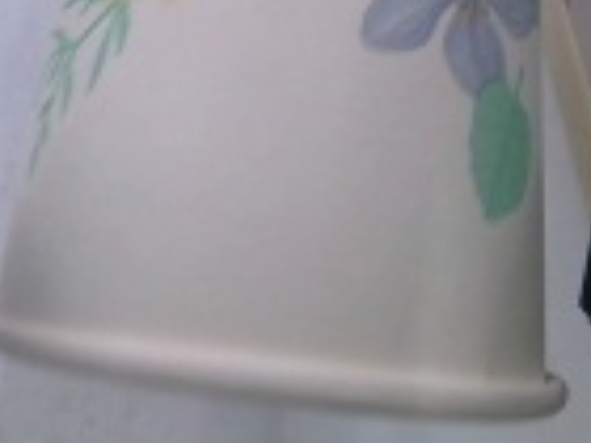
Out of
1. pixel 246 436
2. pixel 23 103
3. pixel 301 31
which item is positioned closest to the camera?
pixel 301 31

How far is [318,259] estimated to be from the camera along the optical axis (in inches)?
3.03

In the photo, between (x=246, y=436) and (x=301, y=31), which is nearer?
(x=301, y=31)

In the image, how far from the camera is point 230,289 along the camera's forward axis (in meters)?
0.088

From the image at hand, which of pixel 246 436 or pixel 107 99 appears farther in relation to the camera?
pixel 246 436

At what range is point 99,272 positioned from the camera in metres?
0.090

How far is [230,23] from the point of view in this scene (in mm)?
76

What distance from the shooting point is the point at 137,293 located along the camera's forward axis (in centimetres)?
8.8

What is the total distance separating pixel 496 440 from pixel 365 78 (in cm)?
13.8

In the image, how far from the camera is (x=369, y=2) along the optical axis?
77mm

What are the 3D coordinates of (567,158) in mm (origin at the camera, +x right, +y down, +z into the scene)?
(67, -16, 240)

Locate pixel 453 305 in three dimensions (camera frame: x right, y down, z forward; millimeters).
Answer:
(13, 7, 80)

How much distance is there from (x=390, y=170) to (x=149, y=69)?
0.022 m

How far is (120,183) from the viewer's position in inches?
3.56

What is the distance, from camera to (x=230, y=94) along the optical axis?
2.93 inches

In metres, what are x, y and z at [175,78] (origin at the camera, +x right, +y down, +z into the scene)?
(-0.010, -0.012, 0.075)

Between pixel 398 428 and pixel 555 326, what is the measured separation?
0.143 feet

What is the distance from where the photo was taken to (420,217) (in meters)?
0.076

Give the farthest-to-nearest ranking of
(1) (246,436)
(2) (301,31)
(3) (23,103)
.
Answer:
(3) (23,103) → (1) (246,436) → (2) (301,31)

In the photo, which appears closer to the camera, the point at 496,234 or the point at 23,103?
the point at 496,234

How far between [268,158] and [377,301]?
0.018 m
